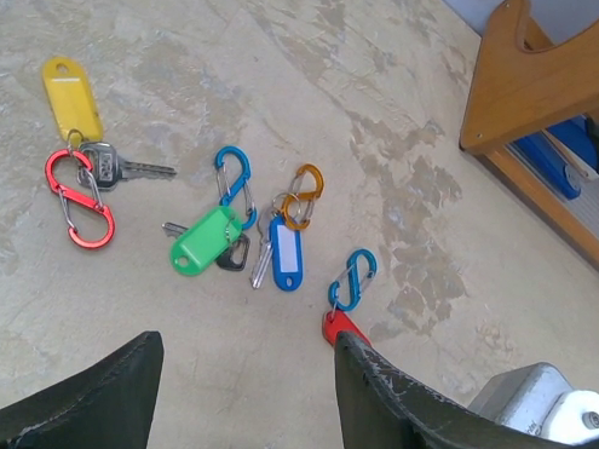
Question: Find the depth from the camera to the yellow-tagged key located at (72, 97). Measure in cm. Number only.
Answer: 24.1

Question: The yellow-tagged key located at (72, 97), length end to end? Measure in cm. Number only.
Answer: 4.6

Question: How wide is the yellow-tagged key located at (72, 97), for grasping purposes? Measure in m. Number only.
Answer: 0.022

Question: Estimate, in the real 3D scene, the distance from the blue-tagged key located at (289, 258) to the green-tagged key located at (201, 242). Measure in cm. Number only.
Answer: 6.0

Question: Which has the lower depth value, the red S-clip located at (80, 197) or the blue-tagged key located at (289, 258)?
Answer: red S-clip

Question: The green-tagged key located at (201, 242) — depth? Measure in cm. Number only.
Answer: 26.4

